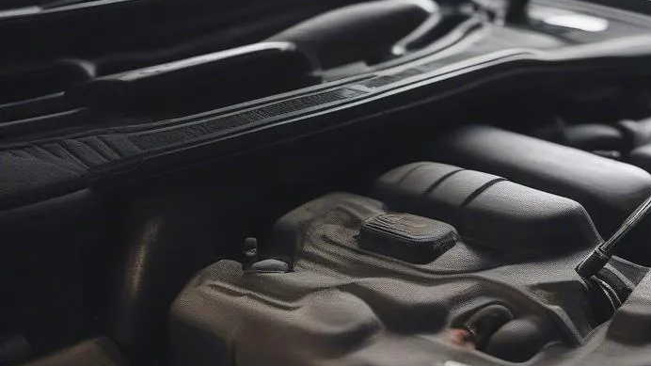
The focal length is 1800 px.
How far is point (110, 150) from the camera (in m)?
1.61
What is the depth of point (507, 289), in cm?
151.8
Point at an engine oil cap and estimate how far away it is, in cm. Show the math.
Location: (406, 236)
Edge pixels: (358, 232), (456, 240)
Apparent size = √((456 - 358)² + (240 - 232)²) = 98 px
True size ≈ 8.6 cm
Distance = focal length · true size / apparent size = 1800 · 8.6 / 98 = 158.0 cm
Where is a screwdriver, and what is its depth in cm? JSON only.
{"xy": [642, 212], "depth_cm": 163.9}
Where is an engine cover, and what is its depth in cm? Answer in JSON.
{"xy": [441, 328], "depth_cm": 148.9}
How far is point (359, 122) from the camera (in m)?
1.74
